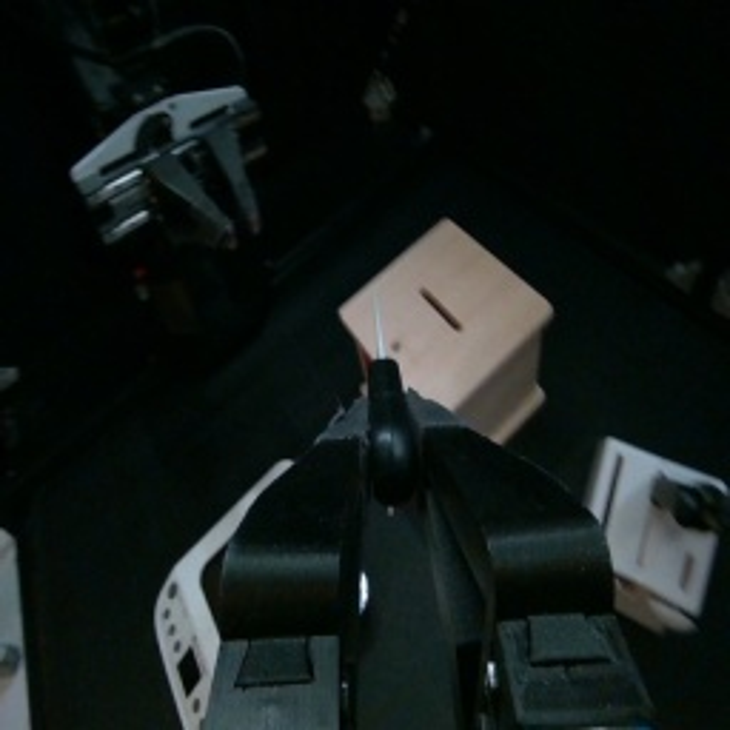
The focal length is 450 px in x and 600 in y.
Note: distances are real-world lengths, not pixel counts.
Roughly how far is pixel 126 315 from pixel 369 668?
0.58 m

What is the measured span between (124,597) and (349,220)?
1.565 feet

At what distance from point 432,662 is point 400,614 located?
40 millimetres

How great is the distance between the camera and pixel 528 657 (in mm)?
68

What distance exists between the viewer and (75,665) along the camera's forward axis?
1.433 feet

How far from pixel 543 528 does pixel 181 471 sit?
0.53 m

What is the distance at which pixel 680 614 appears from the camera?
0.992 feet

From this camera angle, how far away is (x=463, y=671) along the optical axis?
101 millimetres

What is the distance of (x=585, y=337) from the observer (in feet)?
1.65

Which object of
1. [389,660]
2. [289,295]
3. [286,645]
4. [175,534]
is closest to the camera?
[286,645]

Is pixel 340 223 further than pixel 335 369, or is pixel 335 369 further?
pixel 340 223

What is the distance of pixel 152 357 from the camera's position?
63.5 centimetres

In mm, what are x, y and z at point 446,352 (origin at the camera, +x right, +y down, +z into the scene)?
(72, -7, 410)

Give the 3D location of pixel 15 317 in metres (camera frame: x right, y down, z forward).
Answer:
(-0.520, -0.050, 0.655)

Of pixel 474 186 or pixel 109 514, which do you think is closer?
pixel 109 514

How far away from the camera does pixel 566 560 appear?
0.235 ft

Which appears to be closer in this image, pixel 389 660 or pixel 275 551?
pixel 275 551

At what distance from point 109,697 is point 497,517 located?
1.566ft

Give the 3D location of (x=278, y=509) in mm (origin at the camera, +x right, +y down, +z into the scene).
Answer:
(-16, 20, 83)

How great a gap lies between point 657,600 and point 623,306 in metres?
0.29

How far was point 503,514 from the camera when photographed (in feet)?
0.26

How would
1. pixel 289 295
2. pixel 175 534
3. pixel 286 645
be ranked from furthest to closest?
pixel 289 295 → pixel 175 534 → pixel 286 645

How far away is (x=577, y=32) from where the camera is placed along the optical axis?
0.49m
